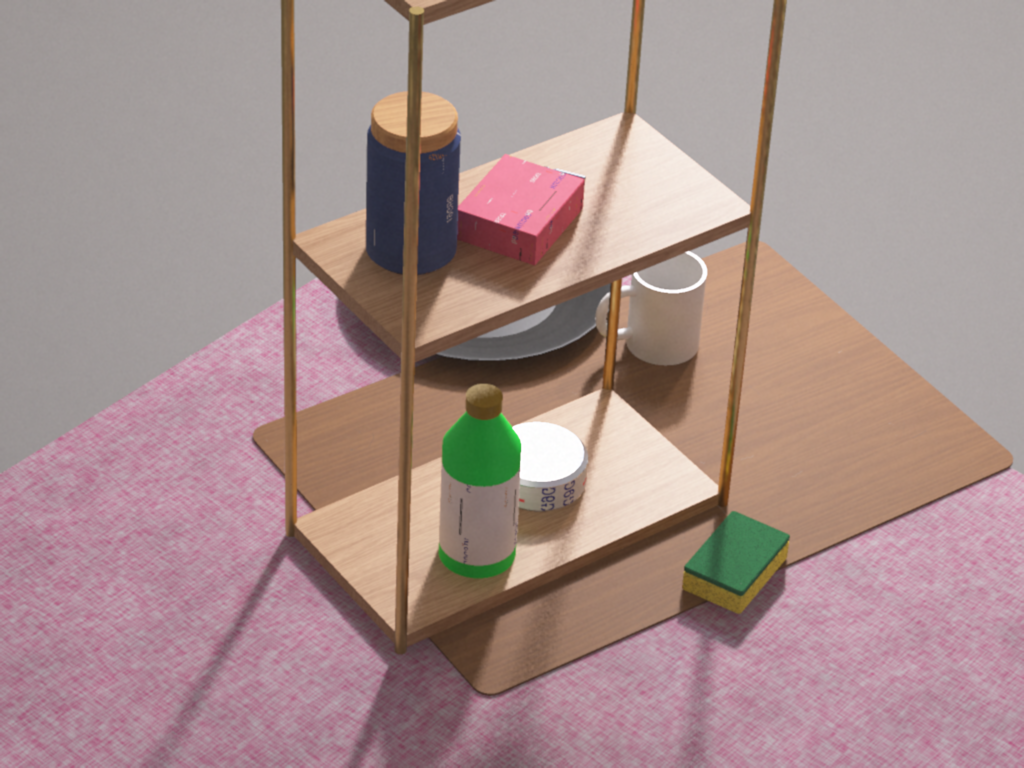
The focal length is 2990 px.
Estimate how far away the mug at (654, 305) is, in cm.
274.4
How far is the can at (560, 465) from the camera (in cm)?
258.2
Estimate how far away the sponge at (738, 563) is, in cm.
257.5
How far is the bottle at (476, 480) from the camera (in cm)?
245.3
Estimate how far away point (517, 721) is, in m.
2.40
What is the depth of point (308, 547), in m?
2.54
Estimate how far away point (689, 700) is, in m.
2.43
